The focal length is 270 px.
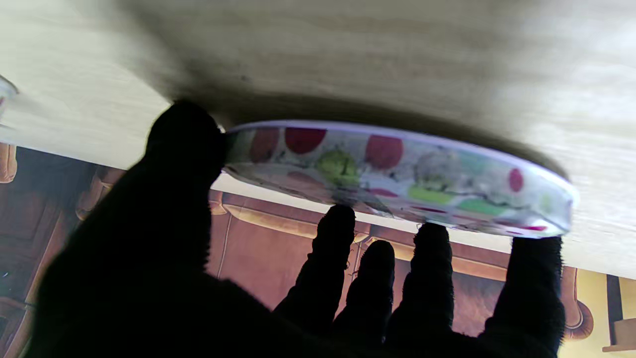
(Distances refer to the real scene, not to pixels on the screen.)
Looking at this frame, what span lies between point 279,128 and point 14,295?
101.5cm

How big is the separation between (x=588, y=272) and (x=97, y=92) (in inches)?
29.45

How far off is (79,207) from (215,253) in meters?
0.388

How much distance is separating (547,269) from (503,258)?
52.8 centimetres

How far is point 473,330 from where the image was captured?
0.536 metres

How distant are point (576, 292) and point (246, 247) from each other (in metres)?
0.717

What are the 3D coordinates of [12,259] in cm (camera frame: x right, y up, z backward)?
(-79.1, -20.1, -67.0)

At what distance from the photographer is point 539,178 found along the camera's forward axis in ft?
0.209

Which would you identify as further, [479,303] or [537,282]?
[479,303]

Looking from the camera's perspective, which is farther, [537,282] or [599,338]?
[599,338]

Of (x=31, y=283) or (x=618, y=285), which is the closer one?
(x=618, y=285)

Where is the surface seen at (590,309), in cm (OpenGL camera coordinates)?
(49.5, -24.1, -49.6)

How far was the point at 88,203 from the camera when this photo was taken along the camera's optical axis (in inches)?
28.93

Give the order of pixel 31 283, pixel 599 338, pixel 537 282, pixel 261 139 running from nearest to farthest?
pixel 261 139, pixel 537 282, pixel 599 338, pixel 31 283

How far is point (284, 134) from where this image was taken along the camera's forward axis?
6.9 centimetres

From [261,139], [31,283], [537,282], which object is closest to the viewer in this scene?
[261,139]

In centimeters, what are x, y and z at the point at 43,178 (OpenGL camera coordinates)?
(-74.9, 0.5, -71.0)

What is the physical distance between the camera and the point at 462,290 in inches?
21.70

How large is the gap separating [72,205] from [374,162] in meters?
0.963

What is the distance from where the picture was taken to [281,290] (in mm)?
662

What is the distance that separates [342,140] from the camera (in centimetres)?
6.2

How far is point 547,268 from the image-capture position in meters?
0.107

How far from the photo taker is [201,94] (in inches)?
3.14
